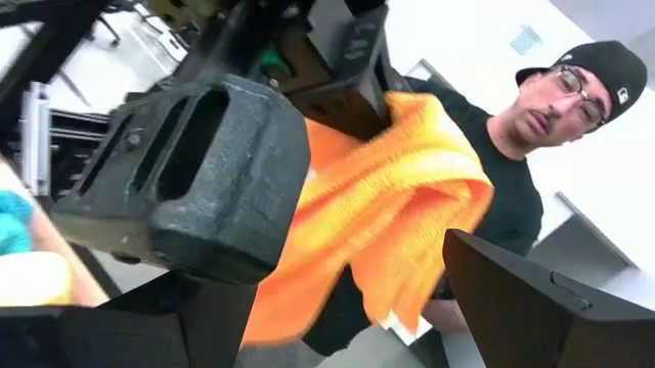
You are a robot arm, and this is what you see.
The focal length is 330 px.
**Relative to the gripper, how far over to the left or right is the soft orange microfiber towel at (x=399, y=188), in meters?**
Right by 0.016 metres

**Which direction along the image's vertical axis must the gripper shift to point at the soft orange microfiber towel at (x=399, y=188)?
a) down b) up**
b) up

**Distance the end effector must still advance to come level with the soft orange microfiber towel at (x=399, y=188)?
a) 0.020 metres b) 0.040 metres c) 0.166 metres d) 0.082 metres**
a) 0.020 metres

